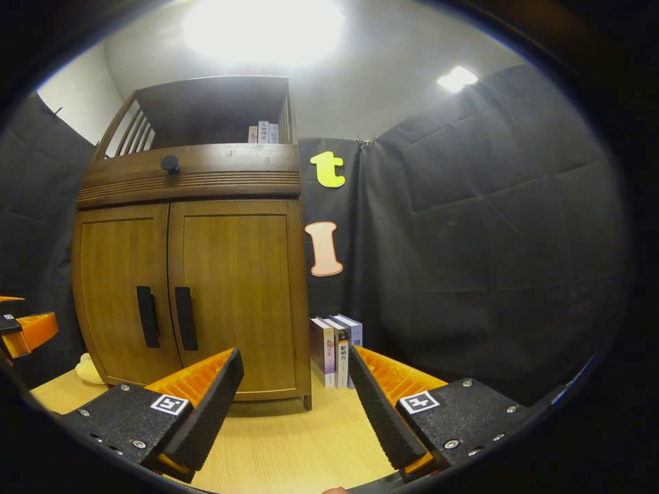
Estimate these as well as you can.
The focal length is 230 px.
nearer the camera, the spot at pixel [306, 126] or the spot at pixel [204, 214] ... the spot at pixel [204, 214]
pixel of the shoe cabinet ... [191, 288]
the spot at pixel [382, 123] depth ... 133.1 cm
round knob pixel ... [170, 163]
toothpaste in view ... false
